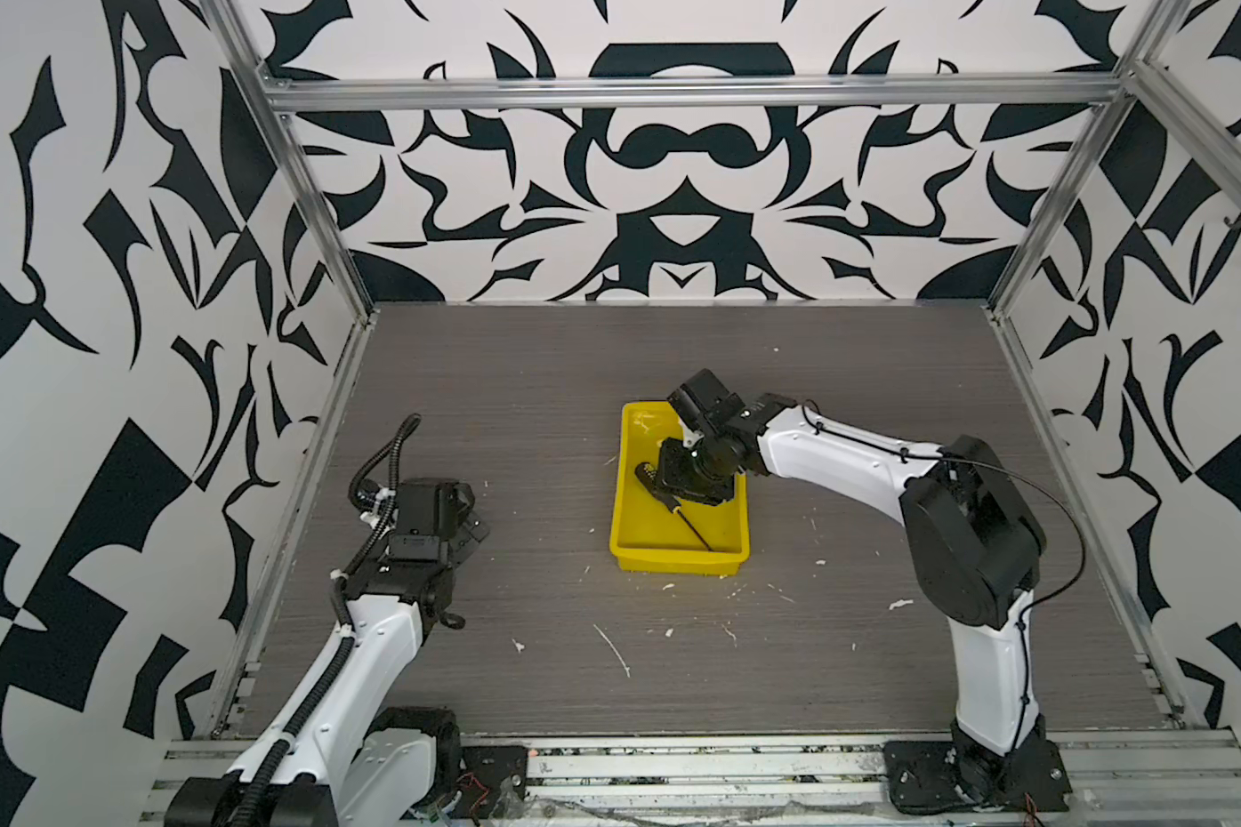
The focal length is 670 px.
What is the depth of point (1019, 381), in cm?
117.7
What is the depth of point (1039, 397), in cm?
116.5
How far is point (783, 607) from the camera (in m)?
0.89
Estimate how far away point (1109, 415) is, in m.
1.00
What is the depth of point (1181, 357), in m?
0.86
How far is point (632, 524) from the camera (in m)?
0.94
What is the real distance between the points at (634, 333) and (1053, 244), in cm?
73.9
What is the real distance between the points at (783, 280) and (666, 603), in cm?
63.7
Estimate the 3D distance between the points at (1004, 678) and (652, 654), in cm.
41.4
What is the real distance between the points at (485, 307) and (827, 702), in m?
0.86
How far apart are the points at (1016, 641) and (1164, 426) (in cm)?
50.4
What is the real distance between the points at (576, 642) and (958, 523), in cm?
52.5
